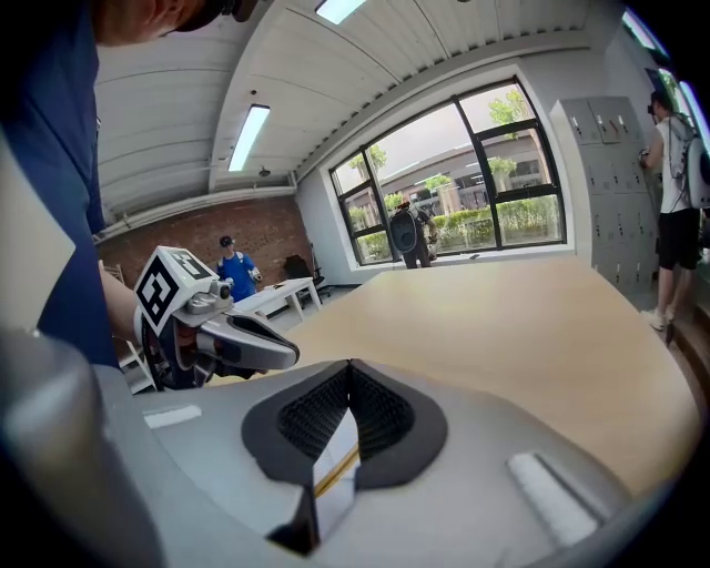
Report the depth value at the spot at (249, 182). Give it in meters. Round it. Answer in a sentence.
Seen from the camera, the spot at (249, 182) lies at a depth of 2.73 meters.
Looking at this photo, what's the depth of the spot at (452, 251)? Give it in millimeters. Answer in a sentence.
The distance from the camera to the spot at (452, 251) is 2249 millimeters.
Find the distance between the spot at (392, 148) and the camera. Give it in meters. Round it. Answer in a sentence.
The distance between the lens and the spot at (392, 148) is 2.16 meters.
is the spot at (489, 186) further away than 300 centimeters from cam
No.
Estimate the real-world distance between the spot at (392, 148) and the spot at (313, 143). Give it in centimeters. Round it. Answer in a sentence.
The vector from the spot at (392, 148) to the spot at (313, 143) has a length of 131 centimeters.
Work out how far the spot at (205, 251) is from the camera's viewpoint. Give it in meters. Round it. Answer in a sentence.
In camera coordinates, the spot at (205, 251) has a depth of 2.33 meters.
